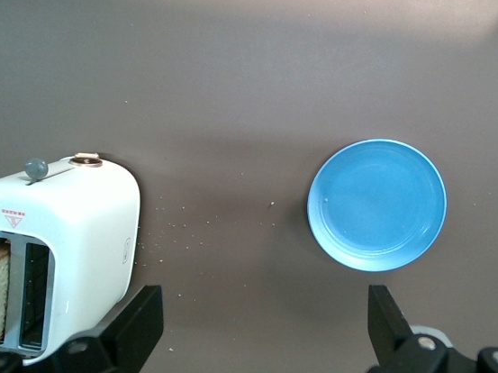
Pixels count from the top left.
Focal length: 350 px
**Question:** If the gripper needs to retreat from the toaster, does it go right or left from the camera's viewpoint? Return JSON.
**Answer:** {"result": "right"}

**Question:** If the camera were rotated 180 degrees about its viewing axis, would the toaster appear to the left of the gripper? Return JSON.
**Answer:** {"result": "no"}

